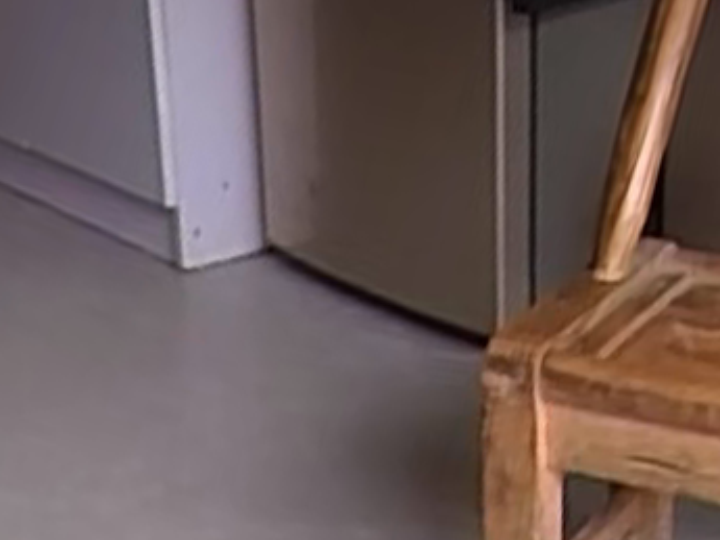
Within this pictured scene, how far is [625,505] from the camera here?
1330 mm

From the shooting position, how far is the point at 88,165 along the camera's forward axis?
8.102 feet

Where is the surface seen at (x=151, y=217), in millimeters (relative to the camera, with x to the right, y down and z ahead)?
(-298, -74, 2378)

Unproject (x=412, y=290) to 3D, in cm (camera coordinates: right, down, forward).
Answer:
(6.7, 2.7, 208.6)

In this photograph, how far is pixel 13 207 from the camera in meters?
2.646

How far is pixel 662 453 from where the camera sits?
1.115m

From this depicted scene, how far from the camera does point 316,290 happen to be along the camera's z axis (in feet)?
7.160

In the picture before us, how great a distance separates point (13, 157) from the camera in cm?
265.1

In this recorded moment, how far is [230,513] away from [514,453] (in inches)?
22.47

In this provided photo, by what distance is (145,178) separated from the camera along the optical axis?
2333 millimetres

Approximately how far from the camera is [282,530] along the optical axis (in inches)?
63.58

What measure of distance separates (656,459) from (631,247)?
0.212 meters

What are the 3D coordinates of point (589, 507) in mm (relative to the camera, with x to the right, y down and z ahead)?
(195, 202, 1380)

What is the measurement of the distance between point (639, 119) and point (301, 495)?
662 millimetres

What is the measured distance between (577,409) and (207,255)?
124.8 cm

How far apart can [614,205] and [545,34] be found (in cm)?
47.7

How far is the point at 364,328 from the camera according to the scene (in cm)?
201.7

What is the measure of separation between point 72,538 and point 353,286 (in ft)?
2.086
